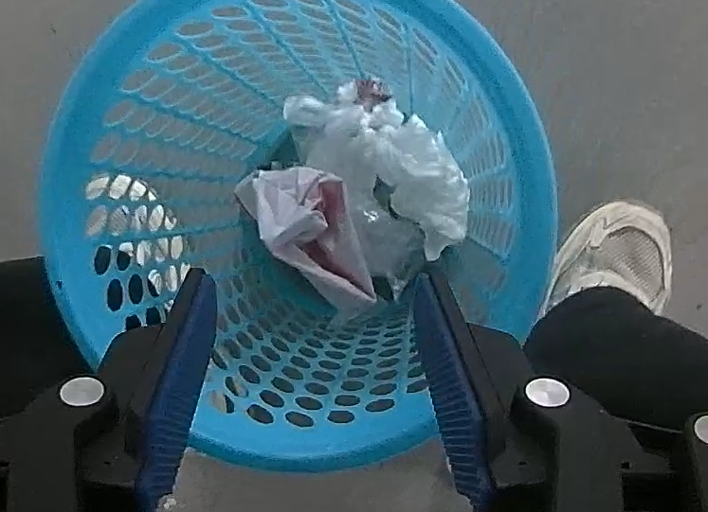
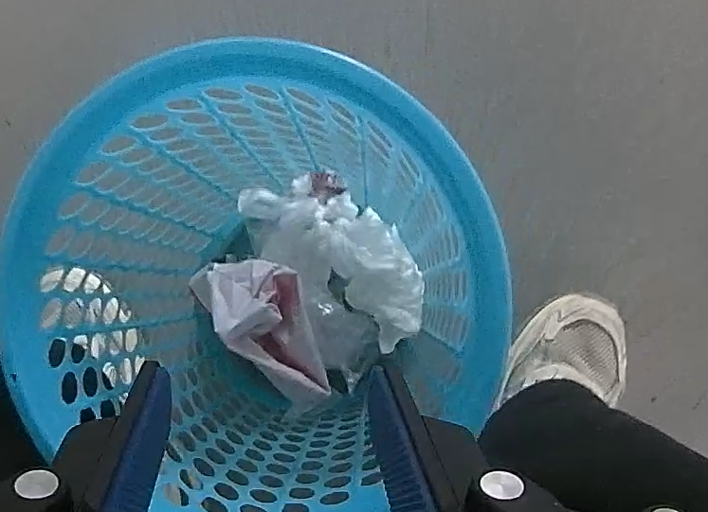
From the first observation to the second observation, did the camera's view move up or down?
up
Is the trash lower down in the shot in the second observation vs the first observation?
yes
